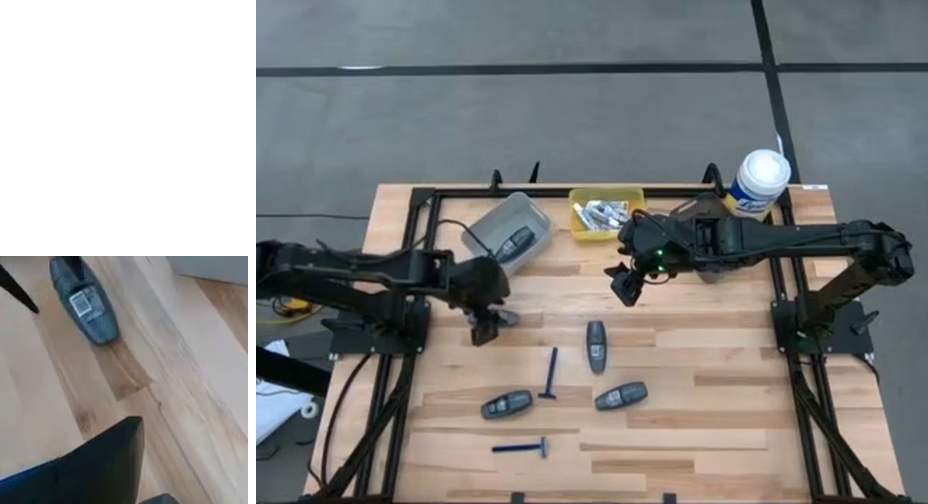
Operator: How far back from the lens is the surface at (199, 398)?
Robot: I'd estimate 14.6 in.
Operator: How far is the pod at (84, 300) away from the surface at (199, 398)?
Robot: Somewhere around 6.0 in.
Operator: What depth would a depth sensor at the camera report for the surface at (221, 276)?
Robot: Close to 15.9 in.
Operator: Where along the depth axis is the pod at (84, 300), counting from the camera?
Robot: 16.4 in from the camera.
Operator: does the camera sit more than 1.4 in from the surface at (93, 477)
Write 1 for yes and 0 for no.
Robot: 1
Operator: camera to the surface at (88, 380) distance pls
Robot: The camera is 16.5 in from the surface at (88, 380).
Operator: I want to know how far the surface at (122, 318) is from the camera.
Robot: Maybe 17.2 in.
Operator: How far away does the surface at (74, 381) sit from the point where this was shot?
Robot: The depth is 16.7 in.
